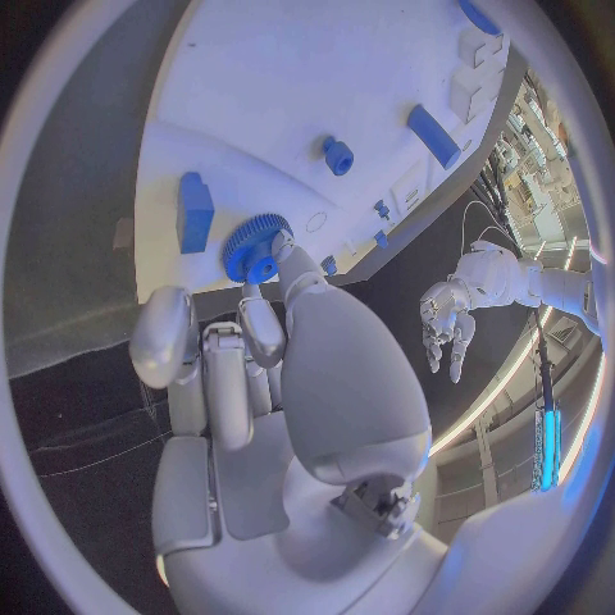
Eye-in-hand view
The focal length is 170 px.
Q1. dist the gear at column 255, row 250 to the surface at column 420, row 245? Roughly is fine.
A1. 83 centimeters

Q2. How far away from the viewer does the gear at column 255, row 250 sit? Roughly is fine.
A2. 12 centimeters

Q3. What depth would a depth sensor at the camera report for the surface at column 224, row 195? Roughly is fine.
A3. 8 centimeters

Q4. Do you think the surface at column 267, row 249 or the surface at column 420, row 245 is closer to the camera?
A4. the surface at column 267, row 249

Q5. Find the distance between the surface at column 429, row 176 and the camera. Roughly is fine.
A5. 19 centimeters

